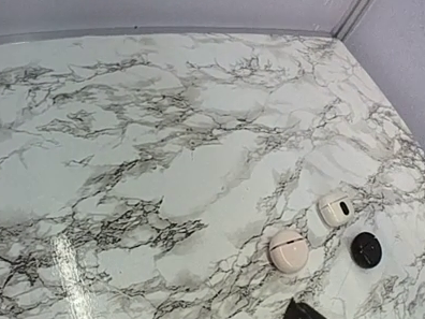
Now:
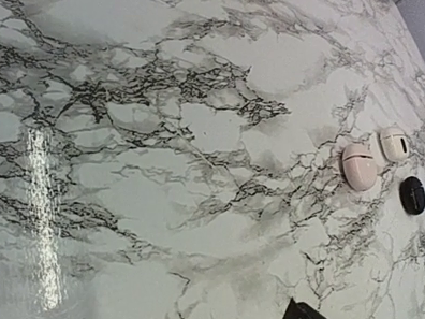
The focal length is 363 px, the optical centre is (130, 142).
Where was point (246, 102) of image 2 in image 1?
[159, 233]
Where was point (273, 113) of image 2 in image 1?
[188, 233]
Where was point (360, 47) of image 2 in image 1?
[293, 118]
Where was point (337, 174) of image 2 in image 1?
[265, 265]
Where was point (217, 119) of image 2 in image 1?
[131, 257]
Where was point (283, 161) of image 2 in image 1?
[201, 273]
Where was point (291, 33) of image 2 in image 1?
[208, 143]
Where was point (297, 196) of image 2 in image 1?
[219, 299]
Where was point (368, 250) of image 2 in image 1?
out of view
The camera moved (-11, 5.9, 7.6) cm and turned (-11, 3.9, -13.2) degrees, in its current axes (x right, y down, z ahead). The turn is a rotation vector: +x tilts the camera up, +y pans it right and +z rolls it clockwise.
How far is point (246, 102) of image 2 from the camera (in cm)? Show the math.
Same point in image 1: (159, 233)
Lens distortion: too large to triangulate
Estimated depth ≈ 30.4 cm
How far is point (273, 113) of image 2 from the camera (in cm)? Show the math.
Same point in image 1: (188, 233)
Lens distortion: too large to triangulate
Estimated depth ≈ 31.3 cm
